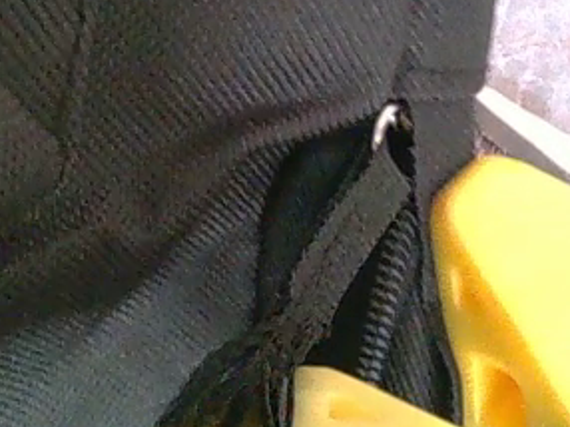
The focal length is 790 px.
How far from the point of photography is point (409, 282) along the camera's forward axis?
11.6 centimetres

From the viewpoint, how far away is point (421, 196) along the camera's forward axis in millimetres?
112

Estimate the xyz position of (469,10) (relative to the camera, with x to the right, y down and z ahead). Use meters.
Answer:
(0.027, -0.030, 0.113)

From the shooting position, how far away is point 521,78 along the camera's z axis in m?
0.425

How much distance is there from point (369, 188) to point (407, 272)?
0.014 meters

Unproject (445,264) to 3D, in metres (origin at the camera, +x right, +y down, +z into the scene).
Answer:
(0.022, 0.007, 0.111)

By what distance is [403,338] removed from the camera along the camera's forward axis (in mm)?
118

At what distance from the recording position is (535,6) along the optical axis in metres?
0.413

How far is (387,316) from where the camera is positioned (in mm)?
117

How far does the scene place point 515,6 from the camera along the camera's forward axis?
1.298ft

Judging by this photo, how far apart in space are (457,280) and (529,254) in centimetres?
1.0

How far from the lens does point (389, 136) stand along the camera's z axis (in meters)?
0.115

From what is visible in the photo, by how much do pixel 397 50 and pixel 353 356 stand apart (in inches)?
1.77

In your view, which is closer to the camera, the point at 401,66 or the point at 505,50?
the point at 401,66

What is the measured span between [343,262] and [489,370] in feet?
0.082
